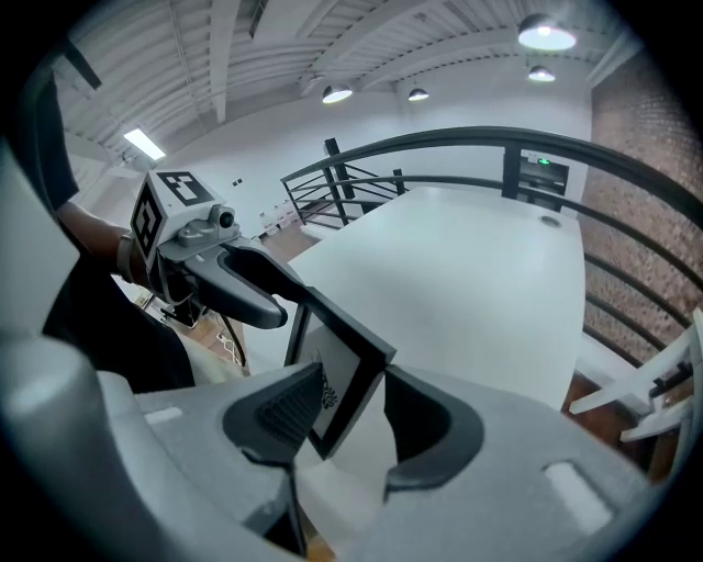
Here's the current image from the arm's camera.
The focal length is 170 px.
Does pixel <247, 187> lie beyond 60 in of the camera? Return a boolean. true
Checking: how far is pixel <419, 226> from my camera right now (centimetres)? Looks like 39.8 cm.
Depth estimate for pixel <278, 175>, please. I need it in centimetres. I'd say 305.0 cm.
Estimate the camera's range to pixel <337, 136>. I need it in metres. It's 3.270 m away.
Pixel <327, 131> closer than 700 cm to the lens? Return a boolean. true
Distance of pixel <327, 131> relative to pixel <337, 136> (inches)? Straight line: 11.1 in.
